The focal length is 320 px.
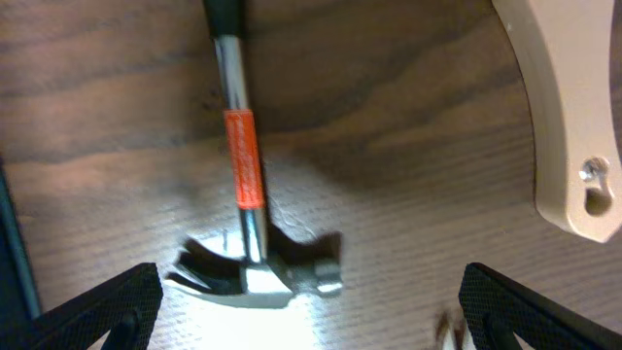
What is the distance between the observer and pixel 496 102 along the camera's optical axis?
0.407 feet

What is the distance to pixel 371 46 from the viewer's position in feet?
0.388

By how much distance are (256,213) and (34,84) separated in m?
0.095

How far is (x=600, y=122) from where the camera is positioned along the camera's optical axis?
0.110 meters

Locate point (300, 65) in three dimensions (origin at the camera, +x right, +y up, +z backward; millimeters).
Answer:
(-3, 41, -119)

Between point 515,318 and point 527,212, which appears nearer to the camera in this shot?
point 515,318

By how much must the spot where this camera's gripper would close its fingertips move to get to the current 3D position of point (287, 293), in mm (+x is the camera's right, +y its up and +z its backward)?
(-8, -11, -27)

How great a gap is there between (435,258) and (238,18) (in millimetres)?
123

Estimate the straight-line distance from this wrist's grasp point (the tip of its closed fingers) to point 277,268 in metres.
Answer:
0.029

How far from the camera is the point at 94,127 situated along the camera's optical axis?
12.0cm

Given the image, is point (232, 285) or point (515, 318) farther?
point (232, 285)

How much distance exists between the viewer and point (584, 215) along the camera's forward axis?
11.7cm

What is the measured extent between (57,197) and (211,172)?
0.204 feet

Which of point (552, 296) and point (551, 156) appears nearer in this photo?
point (551, 156)

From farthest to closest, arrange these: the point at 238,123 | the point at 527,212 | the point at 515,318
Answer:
the point at 527,212, the point at 238,123, the point at 515,318

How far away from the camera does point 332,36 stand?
0.384 feet

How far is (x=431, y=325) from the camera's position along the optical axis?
14.1 cm

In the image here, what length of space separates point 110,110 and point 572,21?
0.166 m

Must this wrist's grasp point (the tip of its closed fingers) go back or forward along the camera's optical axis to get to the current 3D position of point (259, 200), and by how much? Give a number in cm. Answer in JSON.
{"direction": "forward", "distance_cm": 2.1}

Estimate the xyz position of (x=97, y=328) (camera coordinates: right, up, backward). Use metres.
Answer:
(-0.046, -0.034, -0.068)

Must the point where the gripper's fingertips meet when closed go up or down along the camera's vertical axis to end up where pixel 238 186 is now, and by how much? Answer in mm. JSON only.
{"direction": "up", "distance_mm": 30}

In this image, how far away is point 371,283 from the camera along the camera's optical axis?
5.36 inches

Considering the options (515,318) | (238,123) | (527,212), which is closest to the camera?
(515,318)

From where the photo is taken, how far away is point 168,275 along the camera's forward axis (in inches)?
5.18

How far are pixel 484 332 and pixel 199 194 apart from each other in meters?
0.106

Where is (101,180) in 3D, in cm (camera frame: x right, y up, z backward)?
(-8.2, -0.3, -12.4)

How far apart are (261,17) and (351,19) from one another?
0.033 m
